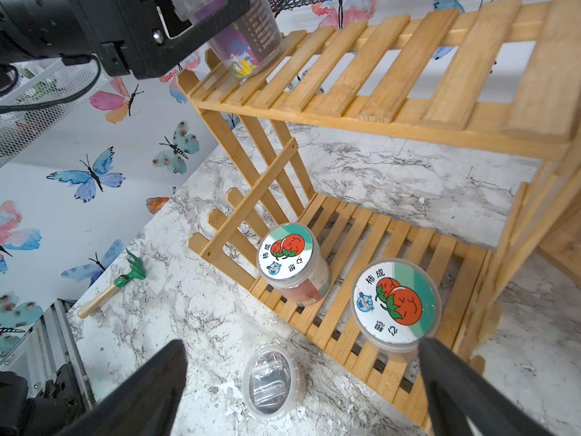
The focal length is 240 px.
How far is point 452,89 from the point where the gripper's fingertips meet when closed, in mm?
138

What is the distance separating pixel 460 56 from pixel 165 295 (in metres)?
0.556

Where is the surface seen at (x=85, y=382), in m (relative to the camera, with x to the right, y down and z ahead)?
(-0.375, 0.281, 0.458)

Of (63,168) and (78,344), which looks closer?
(78,344)

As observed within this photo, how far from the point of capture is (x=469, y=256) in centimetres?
31.4

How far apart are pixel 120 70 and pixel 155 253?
0.494 metres

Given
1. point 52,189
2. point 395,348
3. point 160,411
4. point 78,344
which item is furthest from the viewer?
point 52,189

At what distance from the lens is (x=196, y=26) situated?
15.6 cm

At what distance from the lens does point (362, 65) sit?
0.163 m

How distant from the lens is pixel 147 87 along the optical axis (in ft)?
2.059

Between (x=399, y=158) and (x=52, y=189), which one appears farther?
(x=52, y=189)

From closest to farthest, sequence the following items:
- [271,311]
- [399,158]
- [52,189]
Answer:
1. [271,311]
2. [399,158]
3. [52,189]

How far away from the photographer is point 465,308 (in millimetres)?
288

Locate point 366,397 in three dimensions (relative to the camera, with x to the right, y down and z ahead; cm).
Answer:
(9.3, 20.3, 29.5)

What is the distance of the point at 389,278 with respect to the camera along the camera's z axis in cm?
25.1

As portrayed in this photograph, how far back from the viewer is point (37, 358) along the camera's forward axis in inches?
21.08

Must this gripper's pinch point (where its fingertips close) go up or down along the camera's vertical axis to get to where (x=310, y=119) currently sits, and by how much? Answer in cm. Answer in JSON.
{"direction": "up", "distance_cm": 11.1}

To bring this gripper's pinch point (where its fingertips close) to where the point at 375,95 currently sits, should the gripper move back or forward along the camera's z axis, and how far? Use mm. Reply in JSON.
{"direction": "forward", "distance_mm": 45}

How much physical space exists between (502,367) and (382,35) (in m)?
0.335

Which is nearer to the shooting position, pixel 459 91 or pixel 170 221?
pixel 459 91

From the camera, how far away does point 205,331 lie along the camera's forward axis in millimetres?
425

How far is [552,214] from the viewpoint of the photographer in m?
0.114

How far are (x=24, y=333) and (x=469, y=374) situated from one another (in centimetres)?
88.8

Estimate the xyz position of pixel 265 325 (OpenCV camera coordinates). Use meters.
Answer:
(-0.038, 0.160, 0.390)

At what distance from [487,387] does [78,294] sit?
860mm

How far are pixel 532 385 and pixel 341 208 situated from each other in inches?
11.91

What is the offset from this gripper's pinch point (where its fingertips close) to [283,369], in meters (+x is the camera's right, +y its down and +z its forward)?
(-0.011, 0.117, 0.194)
